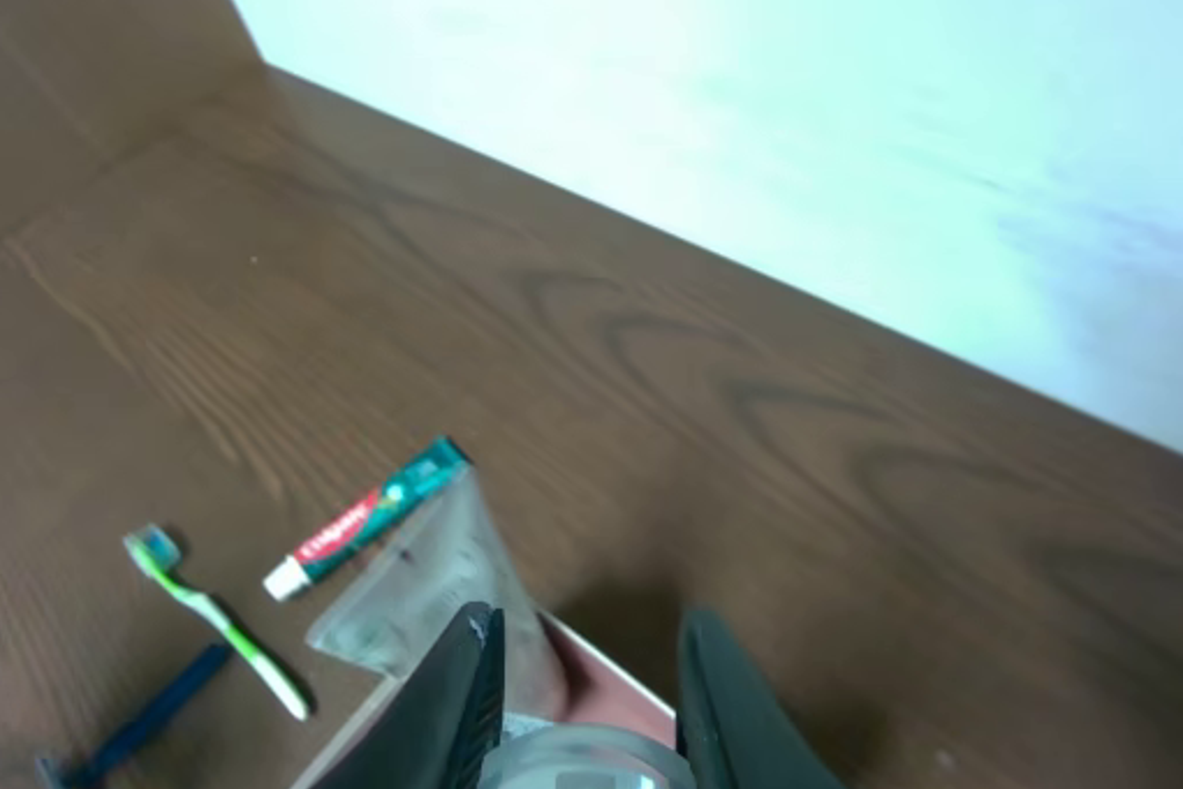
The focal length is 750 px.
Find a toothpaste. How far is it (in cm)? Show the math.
Location: (304, 568)
Endpoints: (272, 593), (458, 449)
Span in the image = sqrt((458 - 272)^2 + (593 - 449)^2) = 235 px
True span: about 14.7 cm
Distance from the camera = focal length * true span / span in the image = 750 * 14.7 / 235 = 46.9 cm
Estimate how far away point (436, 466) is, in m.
0.507
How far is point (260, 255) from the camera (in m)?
0.678
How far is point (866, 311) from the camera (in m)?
0.525
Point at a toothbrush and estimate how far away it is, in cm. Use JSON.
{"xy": [156, 551], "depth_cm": 50.4}
